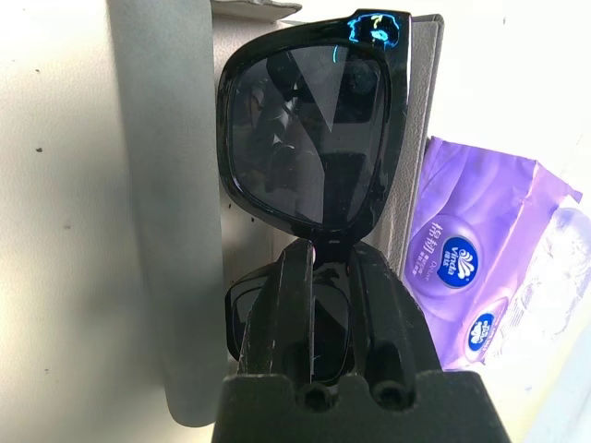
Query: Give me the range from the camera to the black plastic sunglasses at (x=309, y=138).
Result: 106 mm.
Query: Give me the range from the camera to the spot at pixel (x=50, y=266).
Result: 116 mm.
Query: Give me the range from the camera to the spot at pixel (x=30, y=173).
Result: 105 mm.
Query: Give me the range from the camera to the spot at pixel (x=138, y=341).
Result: 145 mm.
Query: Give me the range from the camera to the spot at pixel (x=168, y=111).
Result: 99 mm.
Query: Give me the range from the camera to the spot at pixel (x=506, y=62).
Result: 241 mm.
